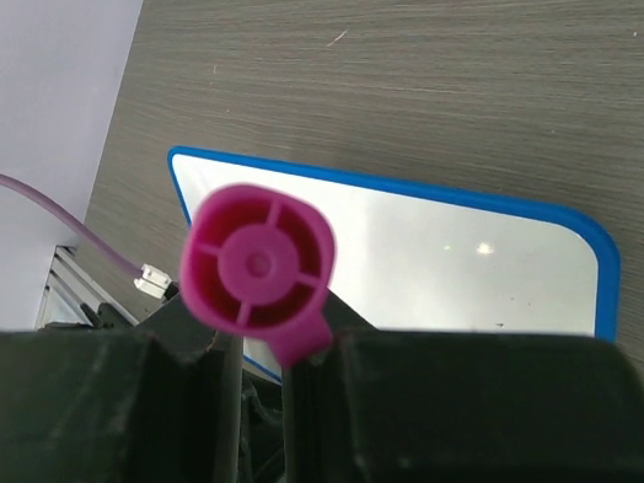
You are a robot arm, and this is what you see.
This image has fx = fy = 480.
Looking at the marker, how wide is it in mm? In reality, the marker is 20 millimetres wide.
